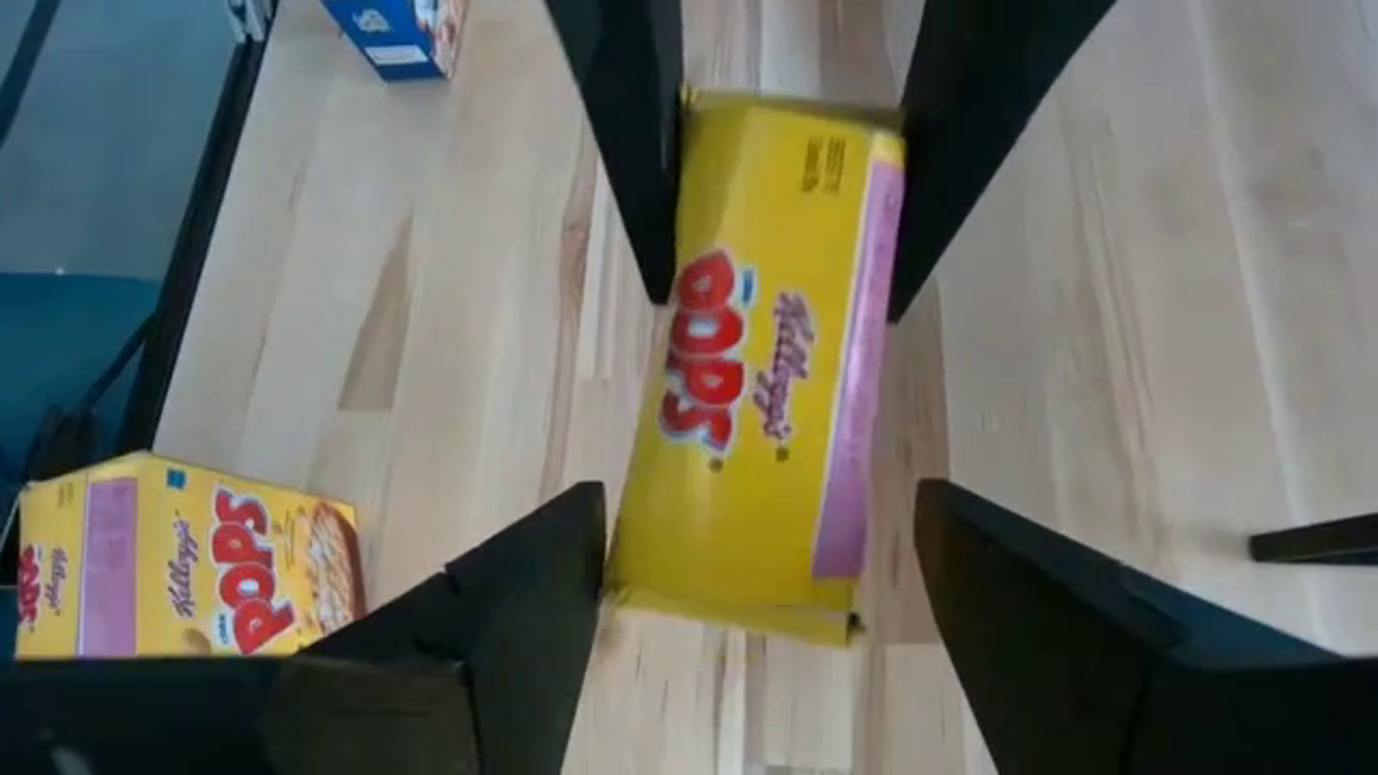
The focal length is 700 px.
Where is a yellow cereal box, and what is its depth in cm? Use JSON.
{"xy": [739, 547], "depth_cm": 9.0}
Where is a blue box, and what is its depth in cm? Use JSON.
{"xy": [403, 31], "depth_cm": 38.2}
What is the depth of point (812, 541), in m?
0.090
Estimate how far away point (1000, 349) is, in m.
0.323
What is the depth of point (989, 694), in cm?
8.4
